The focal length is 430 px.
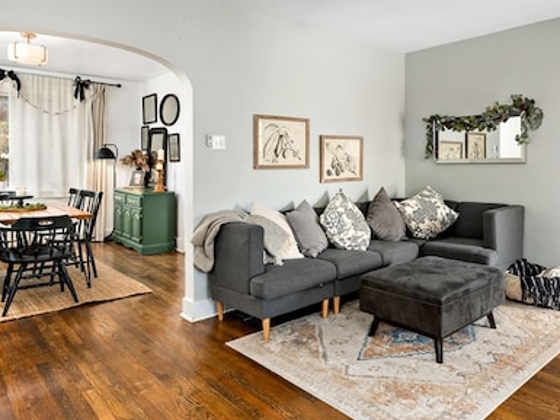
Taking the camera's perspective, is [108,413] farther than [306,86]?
No

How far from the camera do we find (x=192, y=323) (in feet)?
12.2

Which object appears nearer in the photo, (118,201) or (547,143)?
(547,143)

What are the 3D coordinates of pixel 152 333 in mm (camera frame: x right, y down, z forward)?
(-934, 914, 3527)

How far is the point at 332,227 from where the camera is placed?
13.2ft

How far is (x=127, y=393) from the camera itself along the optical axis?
2.68 meters

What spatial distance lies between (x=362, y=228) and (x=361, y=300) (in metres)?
1.06

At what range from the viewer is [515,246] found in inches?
160

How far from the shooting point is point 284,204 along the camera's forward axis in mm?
4343

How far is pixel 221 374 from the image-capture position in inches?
112

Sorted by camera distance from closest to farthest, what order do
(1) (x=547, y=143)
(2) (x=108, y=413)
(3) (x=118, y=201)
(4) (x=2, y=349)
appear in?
1. (2) (x=108, y=413)
2. (4) (x=2, y=349)
3. (1) (x=547, y=143)
4. (3) (x=118, y=201)

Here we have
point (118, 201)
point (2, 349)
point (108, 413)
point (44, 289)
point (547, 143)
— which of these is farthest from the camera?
point (118, 201)

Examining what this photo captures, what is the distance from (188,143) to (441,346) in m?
2.53

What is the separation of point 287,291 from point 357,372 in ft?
2.61

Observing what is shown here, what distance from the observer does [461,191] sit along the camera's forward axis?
4795 millimetres

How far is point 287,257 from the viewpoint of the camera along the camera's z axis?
3599 millimetres

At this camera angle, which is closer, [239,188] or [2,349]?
[2,349]

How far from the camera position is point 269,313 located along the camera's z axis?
127 inches

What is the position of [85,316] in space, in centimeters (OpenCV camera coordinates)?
(-158, 86, 395)

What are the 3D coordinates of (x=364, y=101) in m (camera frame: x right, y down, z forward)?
(1.01, -1.30, 4.96)

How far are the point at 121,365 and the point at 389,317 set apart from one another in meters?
1.76

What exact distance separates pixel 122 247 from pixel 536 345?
18.4ft

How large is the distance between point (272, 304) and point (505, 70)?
3.43 metres
